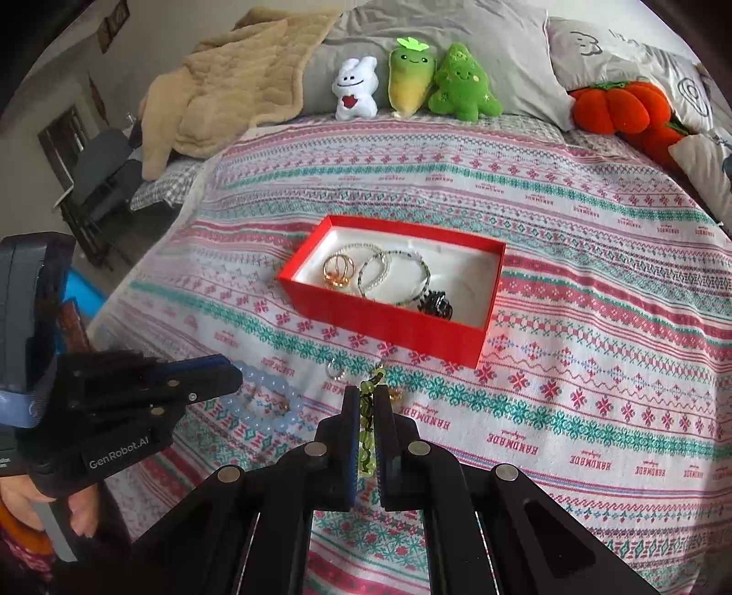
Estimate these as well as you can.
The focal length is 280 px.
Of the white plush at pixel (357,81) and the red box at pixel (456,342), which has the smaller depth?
the red box
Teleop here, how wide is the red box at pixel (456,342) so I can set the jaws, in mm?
about 108 mm
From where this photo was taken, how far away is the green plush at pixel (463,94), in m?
about 0.430 m
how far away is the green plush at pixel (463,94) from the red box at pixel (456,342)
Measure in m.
about 0.572 m
